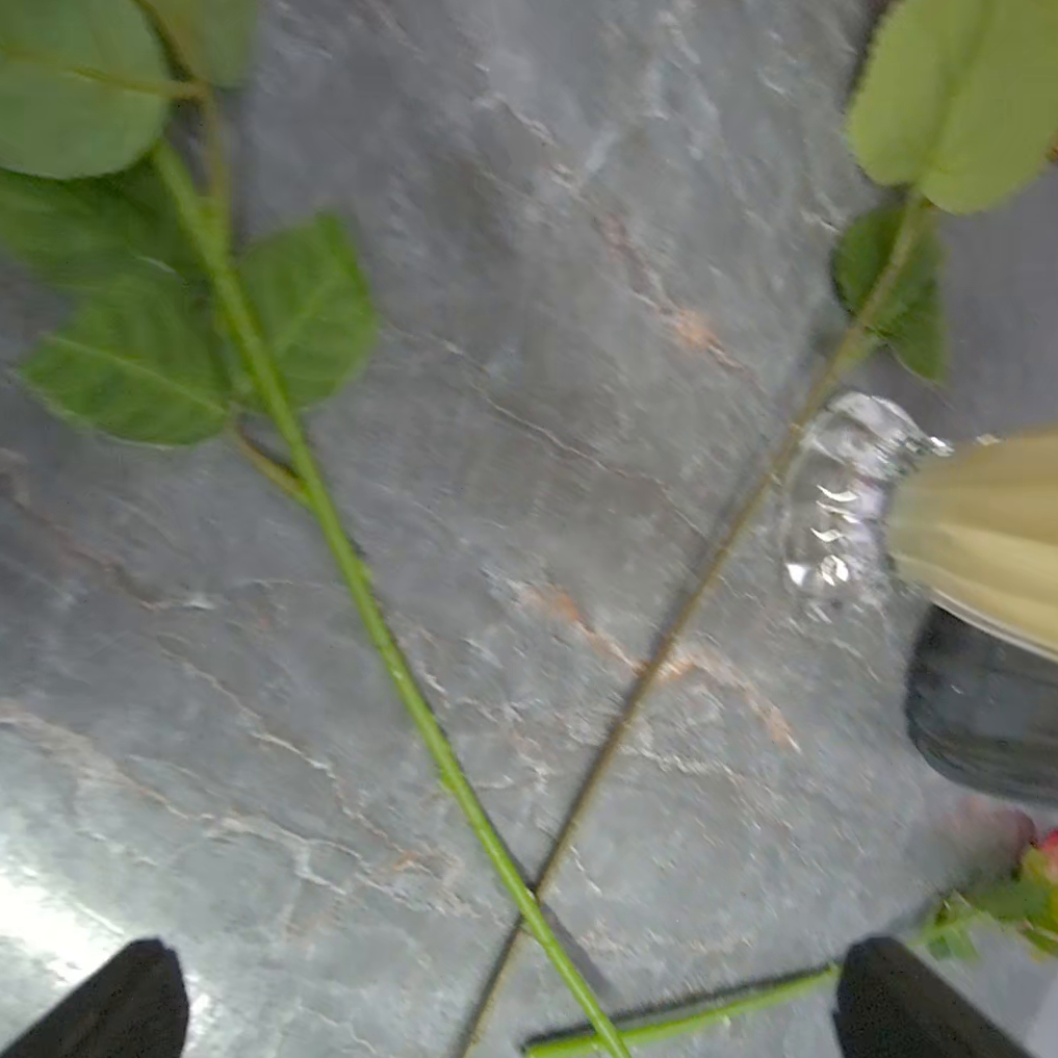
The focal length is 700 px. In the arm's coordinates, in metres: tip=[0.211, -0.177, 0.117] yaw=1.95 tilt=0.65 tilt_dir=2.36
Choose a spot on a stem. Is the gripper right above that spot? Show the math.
Stem: at (209, 238)
Going straight down, the gripper lands at: (262, 709)
Offset right in the picture ≈ -0.006 m
Offset up in the picture ≈ 0.102 m
Picture right, in the arm's axes = (cos(yaw), sin(yaw)) = (cos(1.95), sin(1.95)) = (-0.370, 0.929)
Picture up, in the arm's axes = (-sin(yaw), cos(yaw)) = (-0.929, -0.370)
Move = offset right × picture right + offset up × picture up = -0.006 × (-0.370, 0.929) + 0.102 × (-0.929, -0.370) = (-0.093, -0.043) m
New position = tip + move = (0.211, -0.177) + (-0.093, -0.043) = (0.118, -0.220) m
Length of the move = √((-0.093)² + (-0.043)²) = 0.102 m
Lined up (within 0.02 m)? 0.102 ≥ 0.02, so no
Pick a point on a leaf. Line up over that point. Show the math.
Leaf: at (972, 65)
Going straight down, the gripper lands at: (262, 709)
Offset right in the picture ≈ 0.250 m
Offset up in the picture ≈ 0.179 m
Picture right, in the arm's axes = (cos(yaw), sin(yaw)) = (cos(1.95), sin(1.95)) = (-0.370, 0.929)
Picture up, in the arm's axes = (-sin(yaw), cos(yaw)) = (-0.929, -0.370)
Move = offset right × picture right + offset up × picture up = 0.250 × (-0.370, 0.929) + 0.179 × (-0.929, -0.370) = (-0.259, 0.166) m
New position = tip + move = (0.211, -0.177) + (-0.259, 0.166) = (-0.048, -0.011) m
Length of the move = √((-0.259)² + 0.166²) = 0.308 m
Lined up before moving (within 0.02 m)? 0.308 ≥ 0.02, so no
